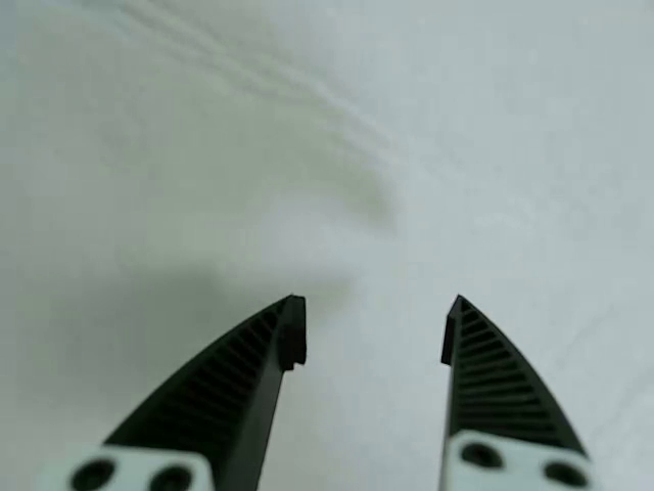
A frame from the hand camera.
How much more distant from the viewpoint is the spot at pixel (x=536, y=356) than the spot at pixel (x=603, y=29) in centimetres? 2.4
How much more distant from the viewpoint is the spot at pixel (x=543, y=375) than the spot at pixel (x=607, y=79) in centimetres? 2.3
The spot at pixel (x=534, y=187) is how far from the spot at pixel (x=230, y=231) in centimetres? 10.0
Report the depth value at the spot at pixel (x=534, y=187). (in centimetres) 14.5
